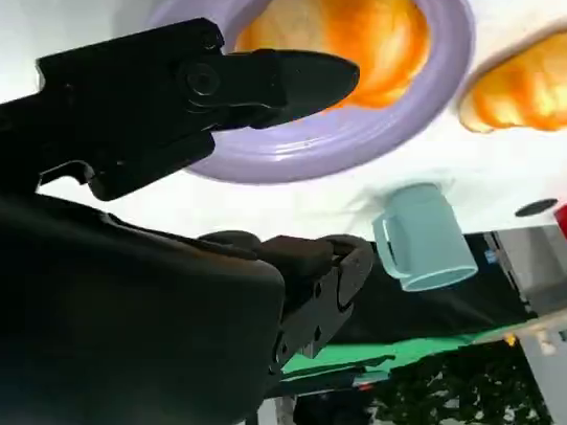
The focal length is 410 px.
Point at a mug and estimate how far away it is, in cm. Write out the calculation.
Pixel: (422, 245)
Opposite edges: (397, 192), (440, 287)
Size in pixels = √((440 - 397)² + (287 - 192)²) = 104 px
Physical size ≈ 11.1 cm
Depth = focal length · physical size / size in pixels = 410 · 11.1 / 104 = 43.8 cm
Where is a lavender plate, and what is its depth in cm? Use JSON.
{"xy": [324, 143], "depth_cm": 31.4}
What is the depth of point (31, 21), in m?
0.19
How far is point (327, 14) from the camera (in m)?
0.18
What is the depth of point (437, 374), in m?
4.06
